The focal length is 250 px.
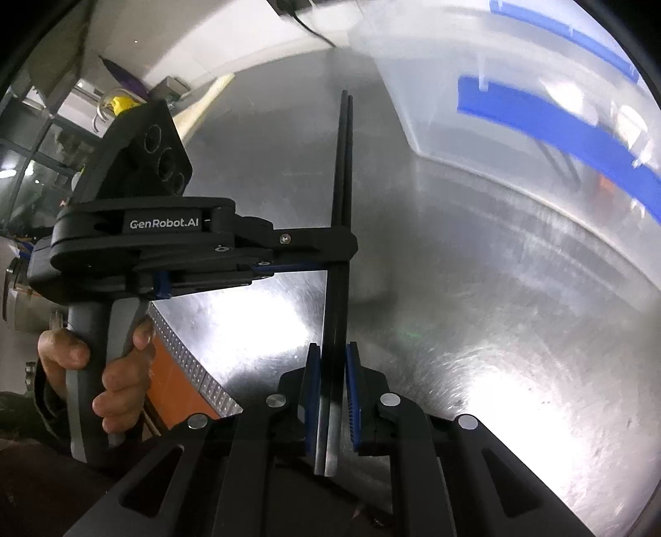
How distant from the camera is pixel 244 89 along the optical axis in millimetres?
407

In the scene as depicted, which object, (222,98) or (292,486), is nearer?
(292,486)

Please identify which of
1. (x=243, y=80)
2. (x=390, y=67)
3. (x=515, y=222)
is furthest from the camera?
(x=243, y=80)

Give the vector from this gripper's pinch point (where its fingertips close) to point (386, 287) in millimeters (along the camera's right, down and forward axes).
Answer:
(48, -32, 81)

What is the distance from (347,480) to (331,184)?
29.6 centimetres

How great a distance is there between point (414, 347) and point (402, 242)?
0.291 ft

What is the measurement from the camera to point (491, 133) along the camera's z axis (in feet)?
0.481

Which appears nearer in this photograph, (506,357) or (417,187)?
(506,357)

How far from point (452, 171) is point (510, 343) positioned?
0.162 metres

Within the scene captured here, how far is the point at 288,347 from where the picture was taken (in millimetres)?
237

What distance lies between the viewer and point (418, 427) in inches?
2.55

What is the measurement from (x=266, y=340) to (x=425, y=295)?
158 mm

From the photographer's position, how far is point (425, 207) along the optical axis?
209mm

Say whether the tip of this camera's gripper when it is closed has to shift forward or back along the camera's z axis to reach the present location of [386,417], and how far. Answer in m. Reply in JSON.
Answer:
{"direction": "back", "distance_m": 0.056}

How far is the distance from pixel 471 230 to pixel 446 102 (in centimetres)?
10.9

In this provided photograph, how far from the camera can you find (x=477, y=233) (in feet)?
0.609

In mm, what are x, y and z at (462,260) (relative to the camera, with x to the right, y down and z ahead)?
(110, -18, 188)

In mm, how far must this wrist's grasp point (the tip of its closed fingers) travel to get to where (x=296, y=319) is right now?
115

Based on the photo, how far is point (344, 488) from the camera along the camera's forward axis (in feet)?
0.591

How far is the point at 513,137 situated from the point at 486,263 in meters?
0.107

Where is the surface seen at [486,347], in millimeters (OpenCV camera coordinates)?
(124, 51, 166)

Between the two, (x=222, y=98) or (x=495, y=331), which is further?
(x=222, y=98)

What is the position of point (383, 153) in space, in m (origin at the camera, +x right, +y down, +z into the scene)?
(0.058, -0.134, 0.238)

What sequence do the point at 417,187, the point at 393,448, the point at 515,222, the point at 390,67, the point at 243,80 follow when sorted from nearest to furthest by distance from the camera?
the point at 393,448 < the point at 390,67 < the point at 515,222 < the point at 417,187 < the point at 243,80

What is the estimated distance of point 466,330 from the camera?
0.176 meters

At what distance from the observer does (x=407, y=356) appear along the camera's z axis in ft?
0.628

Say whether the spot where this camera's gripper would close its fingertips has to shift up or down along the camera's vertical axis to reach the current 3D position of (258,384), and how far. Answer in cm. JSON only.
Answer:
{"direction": "down", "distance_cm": 7.0}
